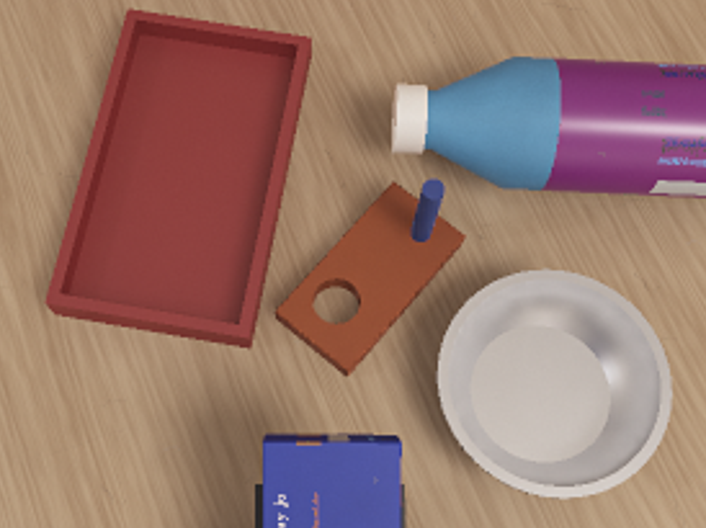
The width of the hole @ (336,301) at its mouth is 0.8 in.
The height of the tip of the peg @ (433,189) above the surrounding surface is 1.8 in.
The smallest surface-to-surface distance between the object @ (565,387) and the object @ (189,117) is 3.2 in.
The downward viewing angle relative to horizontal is 69°.
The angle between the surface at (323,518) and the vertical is 71°.
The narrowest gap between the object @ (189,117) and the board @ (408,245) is 0.3 in.
